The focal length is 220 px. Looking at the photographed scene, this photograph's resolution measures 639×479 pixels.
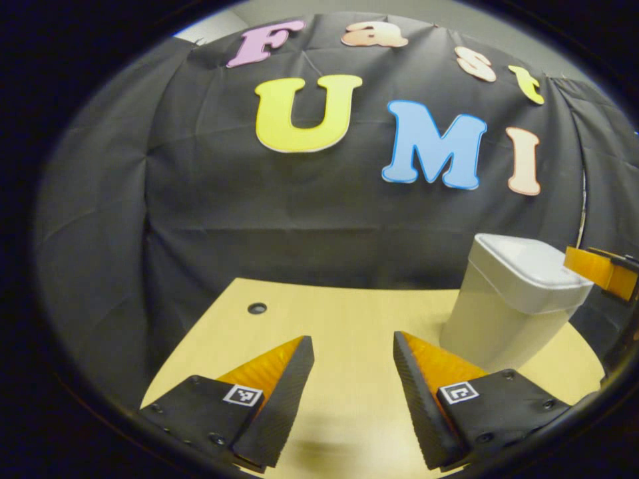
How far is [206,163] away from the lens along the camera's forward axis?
61.1cm

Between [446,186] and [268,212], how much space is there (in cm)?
56.5

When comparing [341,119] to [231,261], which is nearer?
[341,119]

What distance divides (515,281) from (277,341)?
48.2cm

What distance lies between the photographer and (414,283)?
692 mm

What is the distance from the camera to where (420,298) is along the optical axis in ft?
1.914

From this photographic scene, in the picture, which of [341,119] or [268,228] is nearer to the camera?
[341,119]

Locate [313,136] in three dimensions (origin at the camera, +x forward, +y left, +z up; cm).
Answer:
(55.8, 2.7, 34.4)

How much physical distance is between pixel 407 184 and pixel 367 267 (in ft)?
1.096

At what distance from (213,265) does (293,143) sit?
57.6cm

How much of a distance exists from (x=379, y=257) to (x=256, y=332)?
1.496 ft

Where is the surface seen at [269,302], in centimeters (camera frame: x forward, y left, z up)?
(58.5, 14.8, -20.5)

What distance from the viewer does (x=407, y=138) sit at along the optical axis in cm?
52.2

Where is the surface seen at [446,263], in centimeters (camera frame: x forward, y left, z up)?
(63.4, -43.7, -9.1)

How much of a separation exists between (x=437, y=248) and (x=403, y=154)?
1.191 feet

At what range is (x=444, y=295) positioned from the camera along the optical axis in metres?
0.586

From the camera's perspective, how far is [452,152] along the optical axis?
0.504 m

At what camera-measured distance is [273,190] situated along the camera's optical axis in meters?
0.633

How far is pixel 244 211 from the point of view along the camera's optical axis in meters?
0.666

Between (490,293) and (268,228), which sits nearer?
(490,293)

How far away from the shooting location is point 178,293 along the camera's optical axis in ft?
2.704
